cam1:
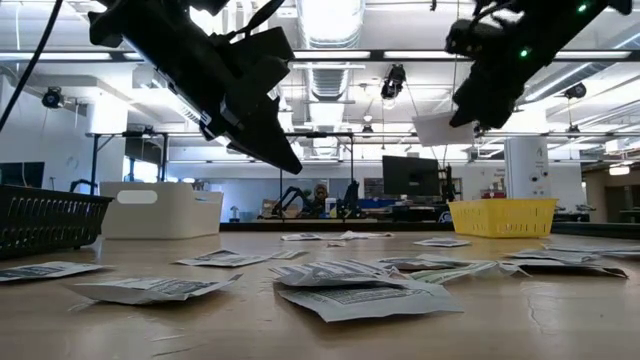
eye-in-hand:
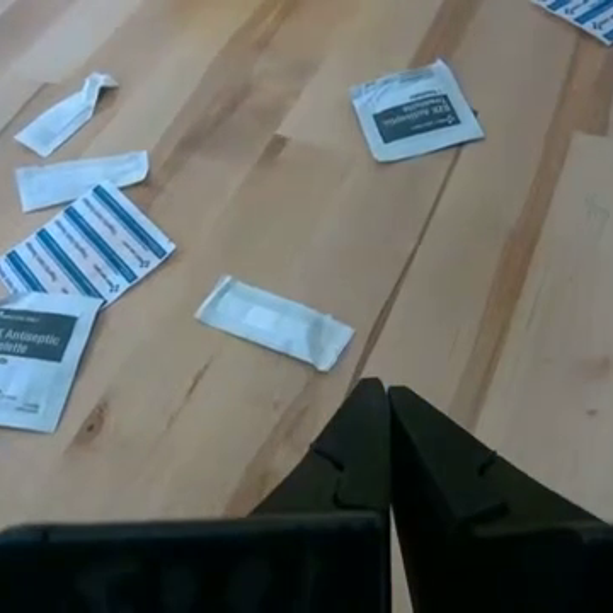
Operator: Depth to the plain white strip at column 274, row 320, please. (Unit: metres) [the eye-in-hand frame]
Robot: 0.213
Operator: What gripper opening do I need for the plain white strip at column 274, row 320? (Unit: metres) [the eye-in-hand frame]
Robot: 0.021
